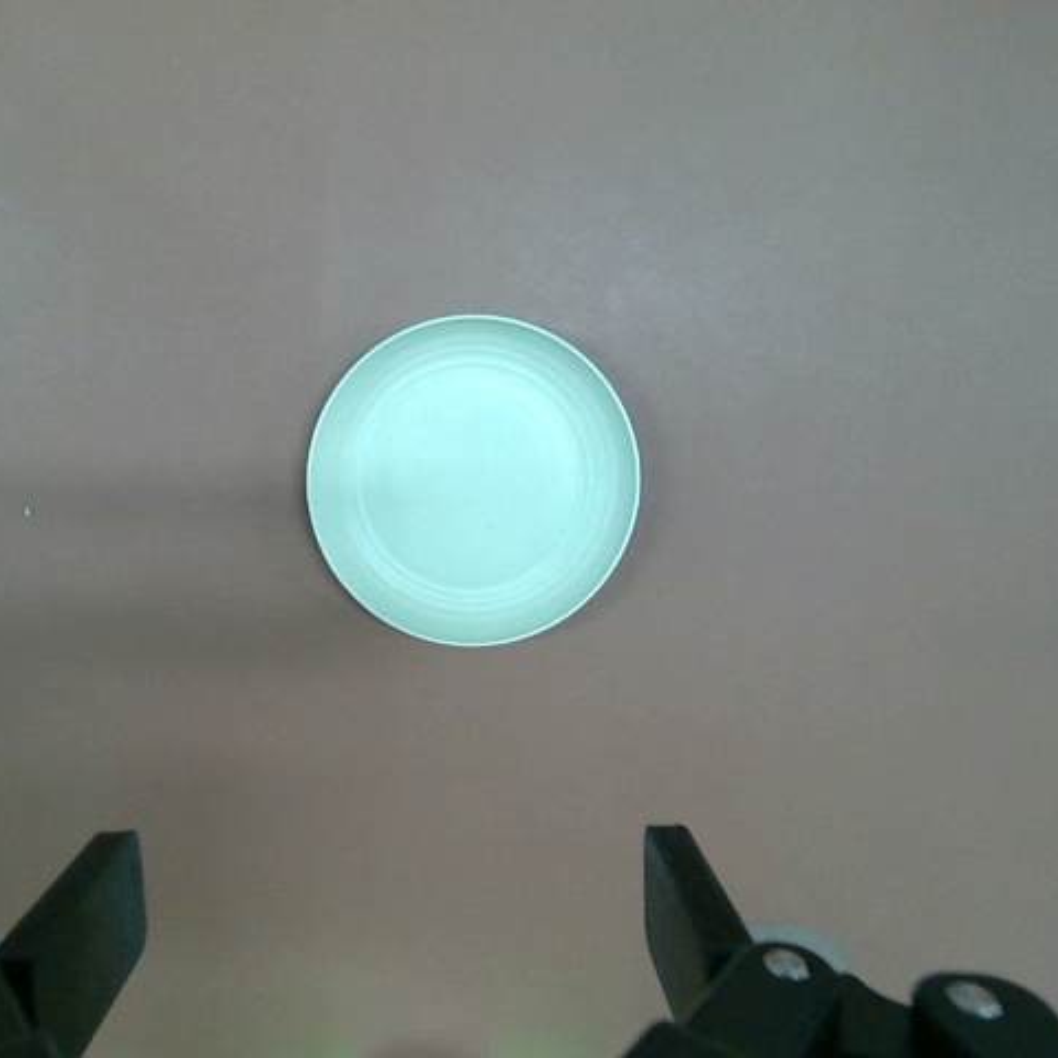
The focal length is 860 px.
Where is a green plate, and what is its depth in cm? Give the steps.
Position in the image: (474, 481)
Edges: (305, 481), (640, 481)
Size in pixels = 640 - 305 = 335 px
Real size ≈ 22.6 cm
Distance from the camera = focal length · real size / size in pixels = 860 · 22.6 / 335 = 58.0 cm
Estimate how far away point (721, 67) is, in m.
0.544
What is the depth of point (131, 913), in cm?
14.5
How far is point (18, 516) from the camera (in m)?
0.601
